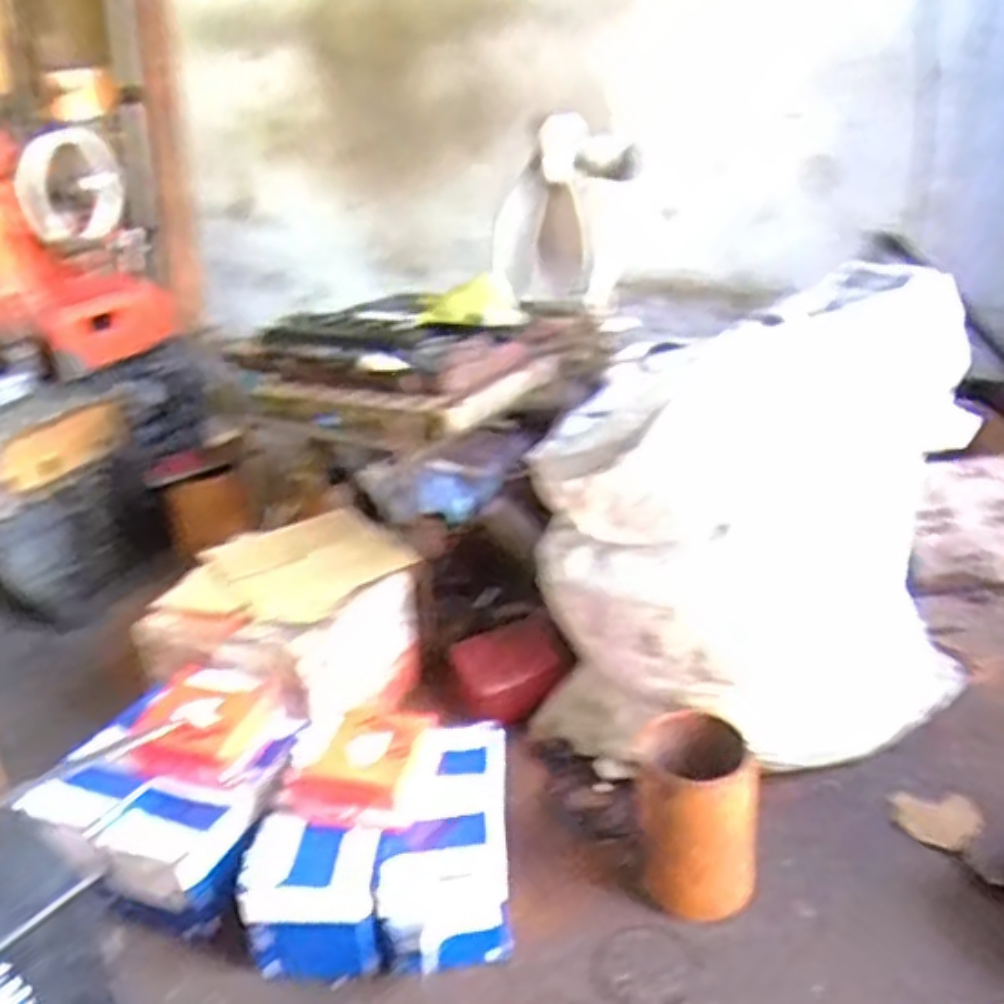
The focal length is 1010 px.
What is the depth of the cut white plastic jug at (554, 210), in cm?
135.8
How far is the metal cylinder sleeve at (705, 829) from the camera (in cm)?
90.9
